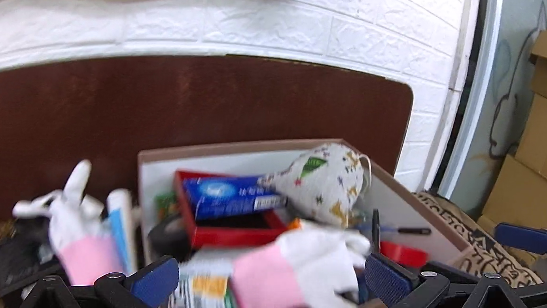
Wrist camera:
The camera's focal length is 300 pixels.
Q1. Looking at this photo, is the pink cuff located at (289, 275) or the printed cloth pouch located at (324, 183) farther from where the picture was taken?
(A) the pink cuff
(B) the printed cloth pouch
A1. (B) the printed cloth pouch

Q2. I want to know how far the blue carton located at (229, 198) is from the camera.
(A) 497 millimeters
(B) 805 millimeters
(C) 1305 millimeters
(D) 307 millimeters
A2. (D) 307 millimeters

